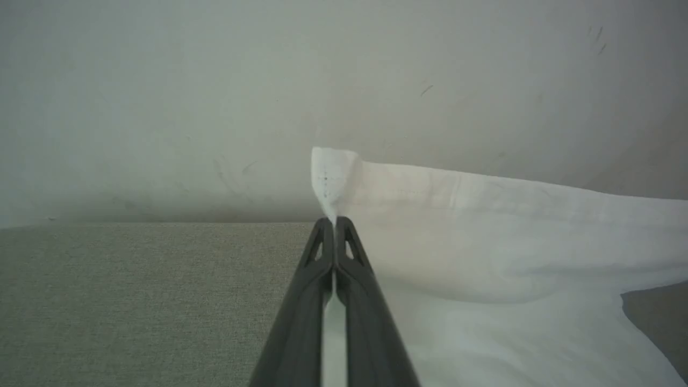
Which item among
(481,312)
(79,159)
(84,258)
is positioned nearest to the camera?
(481,312)

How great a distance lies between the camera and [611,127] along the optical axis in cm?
32.3

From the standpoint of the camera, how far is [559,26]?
23.4cm

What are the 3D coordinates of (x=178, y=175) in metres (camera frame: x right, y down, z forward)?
(-0.224, -0.016, 0.358)

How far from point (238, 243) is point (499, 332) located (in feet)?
0.825

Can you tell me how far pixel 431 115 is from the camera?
30.3 cm

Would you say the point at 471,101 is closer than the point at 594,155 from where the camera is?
Yes

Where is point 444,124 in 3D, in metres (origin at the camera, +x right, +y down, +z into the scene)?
(0.120, -0.074, 0.313)

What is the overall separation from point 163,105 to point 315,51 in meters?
0.175

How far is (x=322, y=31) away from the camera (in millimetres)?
234

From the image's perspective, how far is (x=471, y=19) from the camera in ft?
0.752

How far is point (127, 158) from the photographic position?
33.2 centimetres

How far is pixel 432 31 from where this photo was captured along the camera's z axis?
0.237m

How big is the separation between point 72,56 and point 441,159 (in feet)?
1.368

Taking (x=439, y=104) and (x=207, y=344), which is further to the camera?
(x=439, y=104)

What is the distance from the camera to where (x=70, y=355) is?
0.605 ft

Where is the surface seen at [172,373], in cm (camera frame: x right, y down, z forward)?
(-12.5, 13.6, 18.8)

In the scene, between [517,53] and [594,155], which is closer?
[517,53]

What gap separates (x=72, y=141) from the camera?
0.309 meters

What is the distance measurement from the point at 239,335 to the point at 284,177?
0.205m

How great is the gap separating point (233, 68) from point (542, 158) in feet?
1.329

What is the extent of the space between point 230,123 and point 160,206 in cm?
21.3

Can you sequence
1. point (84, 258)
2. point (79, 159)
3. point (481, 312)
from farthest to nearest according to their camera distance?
point (79, 159) > point (84, 258) > point (481, 312)
